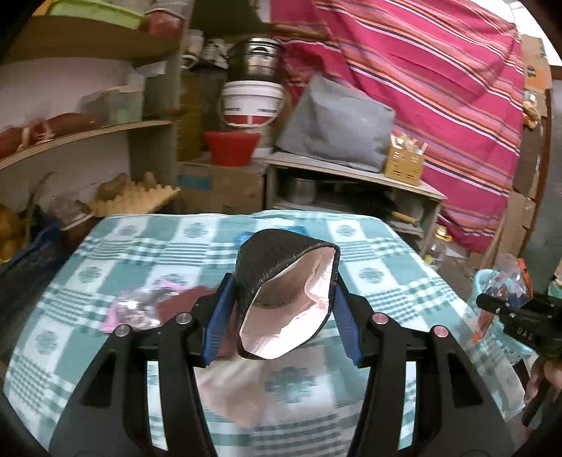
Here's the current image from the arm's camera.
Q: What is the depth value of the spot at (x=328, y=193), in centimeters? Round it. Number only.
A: 109
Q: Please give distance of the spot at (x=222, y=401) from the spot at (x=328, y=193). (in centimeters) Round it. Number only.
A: 104
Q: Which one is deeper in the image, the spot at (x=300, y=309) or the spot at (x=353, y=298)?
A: spot at (x=300, y=309)
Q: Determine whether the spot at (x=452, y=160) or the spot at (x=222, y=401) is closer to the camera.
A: spot at (x=222, y=401)
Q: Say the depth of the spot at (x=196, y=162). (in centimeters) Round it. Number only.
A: 80
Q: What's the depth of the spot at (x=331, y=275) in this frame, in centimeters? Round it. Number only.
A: 11
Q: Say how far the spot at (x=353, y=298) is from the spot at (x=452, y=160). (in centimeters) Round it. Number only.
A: 136
